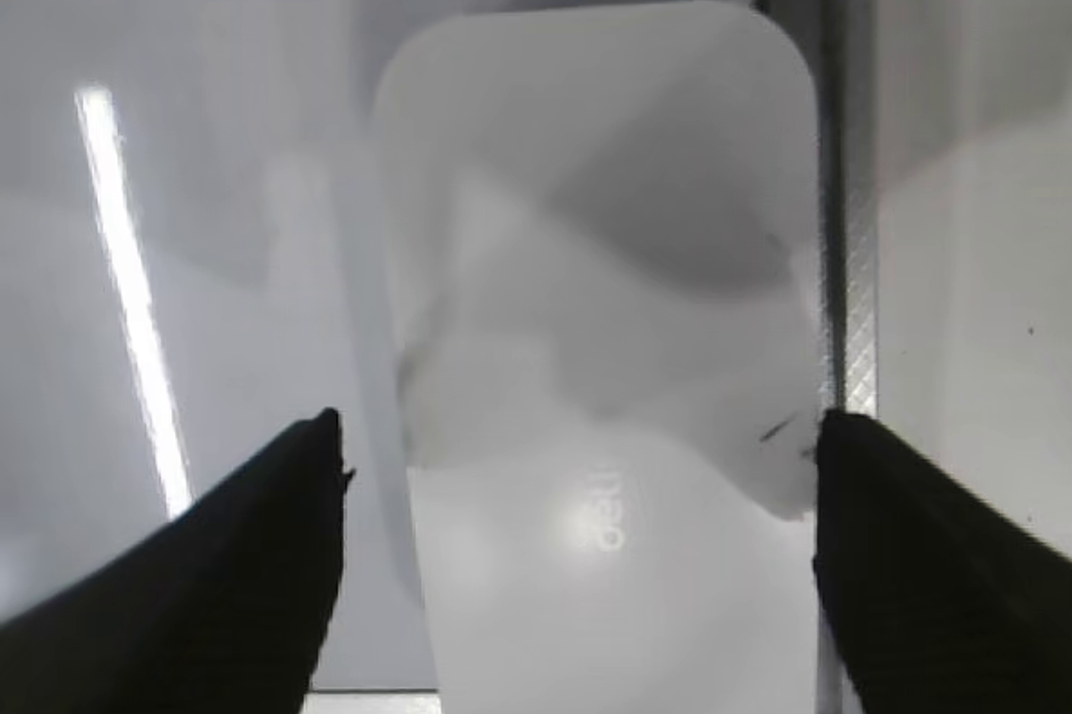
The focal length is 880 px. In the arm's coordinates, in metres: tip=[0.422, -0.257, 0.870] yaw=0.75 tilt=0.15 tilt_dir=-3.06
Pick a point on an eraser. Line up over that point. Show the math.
Eraser: at (608, 375)
Where the gripper would land: (582, 427)
Error right in the picture ≈ 0.004 m
Error up in the picture ≈ 0.009 m
Picture right, in the arm's axes = (cos(yaw), sin(yaw)) = (cos(0.75), sin(0.75)) = (0.732, 0.682)
Picture up, in the arm's axes = (-sin(yaw), cos(yaw)) = (-0.682, 0.732)
Move = error right × picture right + error up × picture up = 0.004 × (0.732, 0.682) + 0.009 × (-0.682, 0.732) = (-0.003, 0.009) m
New position = tip + move = (0.422, -0.257) + (-0.003, 0.009) = (0.419, -0.248) m
Length of the move = √((-0.003)² + 0.009²) = 0.009 m
Already lined up (within 0.02 m)? 0.009 < 0.02, so yes
